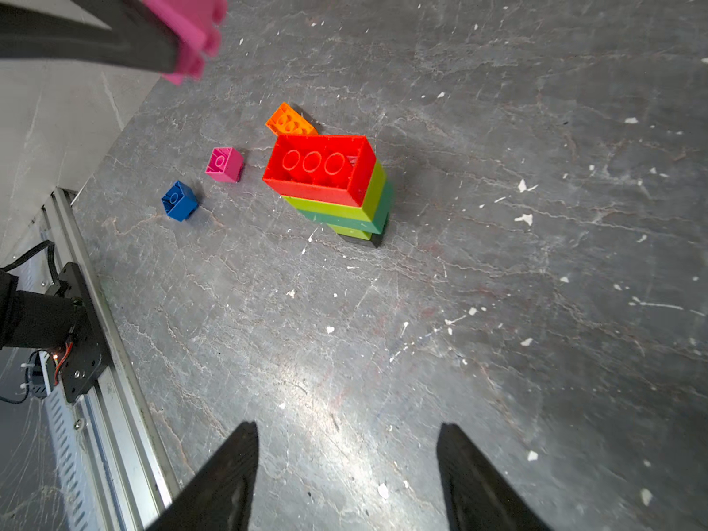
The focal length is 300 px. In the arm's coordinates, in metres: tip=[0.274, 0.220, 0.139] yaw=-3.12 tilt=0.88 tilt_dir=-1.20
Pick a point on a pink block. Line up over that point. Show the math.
Pink block: at (227, 161)
Where the gripper would land: (425, 407)
Error right in the image ≈ -0.199 m
Error up in the image ≈ 0.230 m
Image right, in the arm's axes = (cos(yaw), sin(yaw)) = (cos(-3.12), sin(-3.12)) = (-1.000, -0.022)
Image up, in the arm's axes = (-sin(yaw), cos(yaw)) = (0.022, -1.000)
Move = error right × image right + error up × image up = -0.199 × (-1.000, -0.022) + 0.230 × (0.022, -1.000) = (0.204, -0.226) m
Target = tip + move = (0.274, 0.220) + (0.204, -0.226) = (0.478, -0.006) m
Distance to move = √(0.204² + (-0.226)²) = 0.304 m
Lined up before moving (within 0.02 m)? 0.304 ≥ 0.02, so no
